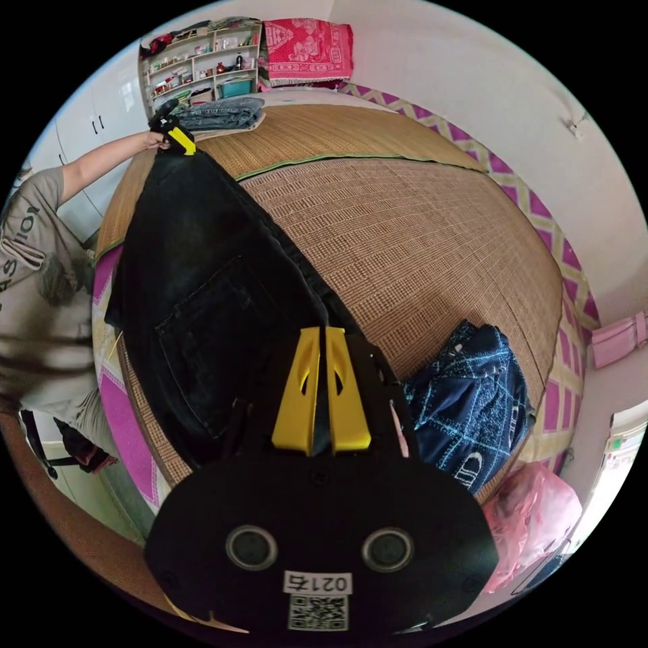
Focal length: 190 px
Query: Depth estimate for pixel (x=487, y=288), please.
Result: Around 44.1cm
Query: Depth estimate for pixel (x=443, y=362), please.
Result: Around 30.5cm
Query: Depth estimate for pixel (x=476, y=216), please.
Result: Around 56.2cm
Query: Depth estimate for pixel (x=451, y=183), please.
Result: Around 61.7cm
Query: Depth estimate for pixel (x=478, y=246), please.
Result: Around 49.6cm
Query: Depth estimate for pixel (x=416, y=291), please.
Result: Around 39.1cm
